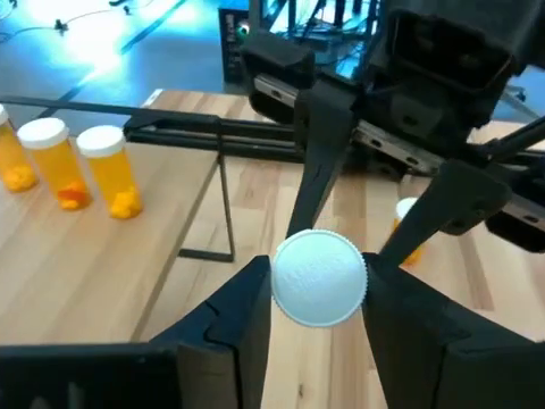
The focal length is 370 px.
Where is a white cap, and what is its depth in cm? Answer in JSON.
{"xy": [287, 283], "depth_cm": 9.6}
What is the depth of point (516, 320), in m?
0.369
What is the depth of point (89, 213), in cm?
25.9
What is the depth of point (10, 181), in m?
0.266
